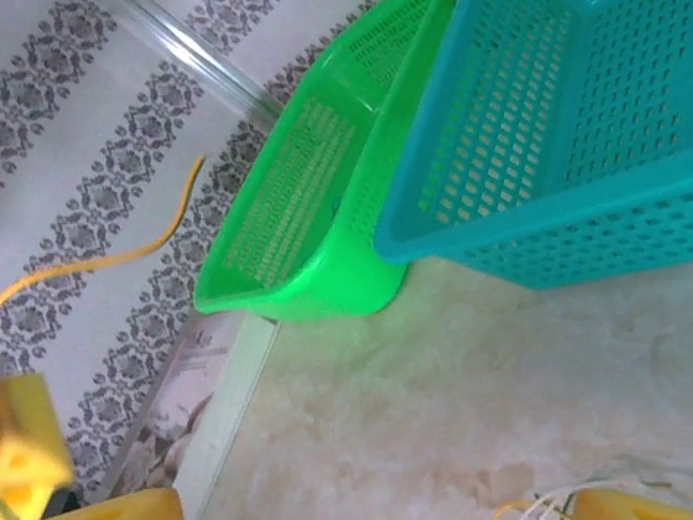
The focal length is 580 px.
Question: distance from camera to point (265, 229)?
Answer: Close to 65.8 centimetres.

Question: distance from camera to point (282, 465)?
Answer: Close to 48.4 centimetres.

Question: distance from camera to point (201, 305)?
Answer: Close to 56.2 centimetres.

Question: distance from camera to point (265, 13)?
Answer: Close to 74.9 centimetres.

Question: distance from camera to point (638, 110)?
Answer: Close to 37.6 centimetres.

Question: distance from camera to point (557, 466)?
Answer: Close to 28.5 centimetres.

